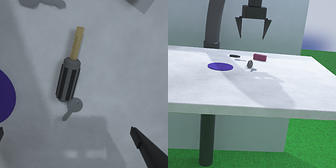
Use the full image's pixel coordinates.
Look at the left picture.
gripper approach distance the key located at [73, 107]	11.2 cm.
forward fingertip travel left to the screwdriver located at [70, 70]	9.5 cm.
